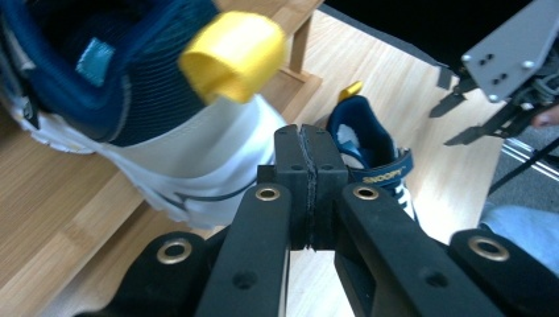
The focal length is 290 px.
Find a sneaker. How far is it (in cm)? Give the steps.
Position in the image: (379, 163)
Endpoints: (337, 104), (414, 210)
Apparent span = √((414 − 337)² + (210 − 104)²) = 131 px
Physical span ≈ 14.8 cm
Depth = focal length × physical span / apparent span = 290 × 14.8 / 131 = 32.8 cm
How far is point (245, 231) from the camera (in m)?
0.065
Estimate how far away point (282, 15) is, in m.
0.241
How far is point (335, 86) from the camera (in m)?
0.456
